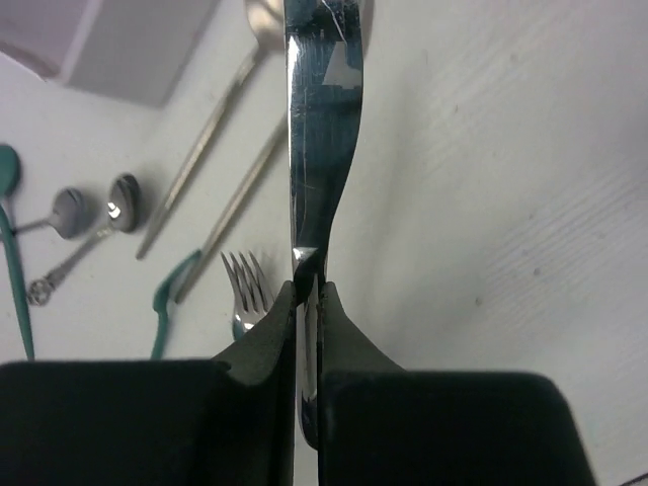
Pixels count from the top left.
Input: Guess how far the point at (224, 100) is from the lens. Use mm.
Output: roughly 239 mm
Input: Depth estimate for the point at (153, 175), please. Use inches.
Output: roughly 10.3 in
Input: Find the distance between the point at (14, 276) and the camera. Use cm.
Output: roughly 31.1 cm
